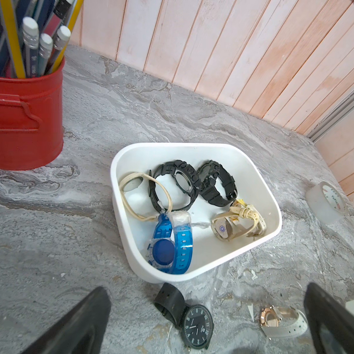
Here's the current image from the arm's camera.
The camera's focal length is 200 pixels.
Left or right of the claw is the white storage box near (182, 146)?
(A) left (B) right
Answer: (A) left
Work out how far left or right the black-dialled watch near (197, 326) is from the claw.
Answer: 1.0 centimeters to the left.
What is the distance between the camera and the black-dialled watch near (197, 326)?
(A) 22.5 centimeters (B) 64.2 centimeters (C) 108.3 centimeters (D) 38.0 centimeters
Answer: (A) 22.5 centimeters
